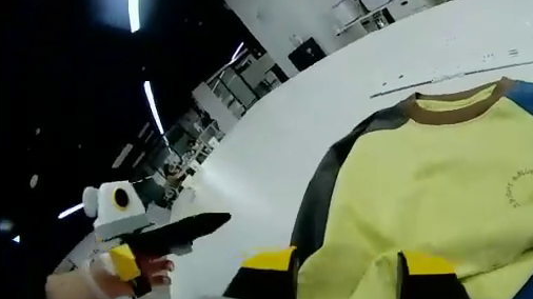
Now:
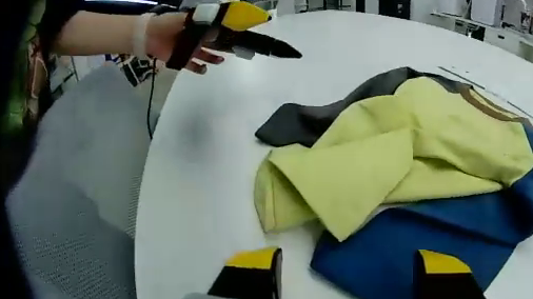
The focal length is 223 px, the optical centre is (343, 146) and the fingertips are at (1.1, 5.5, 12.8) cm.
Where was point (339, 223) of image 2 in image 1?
out of view
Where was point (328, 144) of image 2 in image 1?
out of view
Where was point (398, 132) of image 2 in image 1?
[366, 279]
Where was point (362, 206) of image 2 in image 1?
out of view
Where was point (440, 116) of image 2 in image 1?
[408, 185]
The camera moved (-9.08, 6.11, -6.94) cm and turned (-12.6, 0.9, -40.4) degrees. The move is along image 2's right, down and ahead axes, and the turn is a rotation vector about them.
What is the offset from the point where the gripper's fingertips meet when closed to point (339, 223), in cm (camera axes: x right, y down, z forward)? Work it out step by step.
Match in image 1: out of view, so can't triangulate
Depth by eye ≈ 14.3 cm
Right of the camera ≈ -0.3 cm
Down from the camera ≈ 5.1 cm
From the fingertips = (right, down, depth) - fingertips = (-0.3, 5.1, 14.3) - (1.1, 5.5, 12.8) = (-1.4, -0.4, 1.5) cm
Is that point where the fingertips would close? no
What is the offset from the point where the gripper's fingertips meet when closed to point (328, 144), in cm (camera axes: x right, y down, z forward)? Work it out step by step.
Match in image 1: out of view, so can't triangulate
Depth by eye ≈ 17.3 cm
Right of the camera = (x - centre x) × depth / focal length = (328 - 343) × 17.3 / 223 = -1.2 cm
Down from the camera = (y - centre y) × depth / focal length = (144 - 146) × 17.3 / 223 = -0.2 cm
From the fingertips = (right, down, depth) - fingertips = (-1.2, -0.2, 17.3) - (1.1, 5.5, 12.8) = (-2.3, -5.7, 4.5) cm
Is that point where the fingertips would close? no
